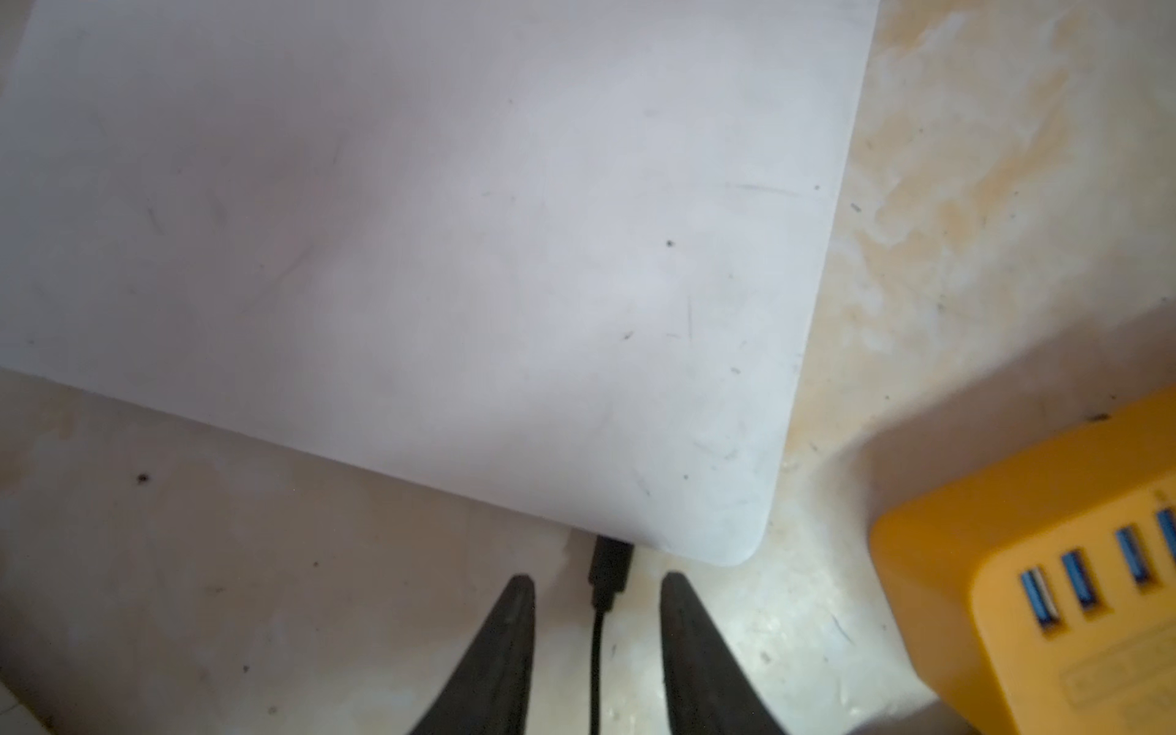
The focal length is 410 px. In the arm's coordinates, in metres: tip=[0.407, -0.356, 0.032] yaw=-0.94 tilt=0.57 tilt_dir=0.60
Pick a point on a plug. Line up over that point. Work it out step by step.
Plug: at (610, 565)
Spot straight below the gripper: (591, 580)
Offset right in the image ~ 0.005 m
Offset up in the image ~ 0.004 m
Image right, in the arm's axes = (cos(yaw), sin(yaw)) = (cos(-0.94), sin(-0.94)) = (0.590, -0.808)
Image up, in the arm's axes = (-sin(yaw), cos(yaw)) = (0.808, 0.590)
Move = offset right * image right + offset up * image up = 0.005 * (0.590, -0.808) + 0.004 * (0.808, 0.590) = (0.006, -0.002) m
Target = tip + move = (0.407, -0.356) + (0.006, -0.002) = (0.413, -0.358) m
Distance to move = sqrt(0.006**2 + (-0.002)**2) = 0.006 m
Lined up already (within 0.02 m)? 0.006 < 0.02, so yes
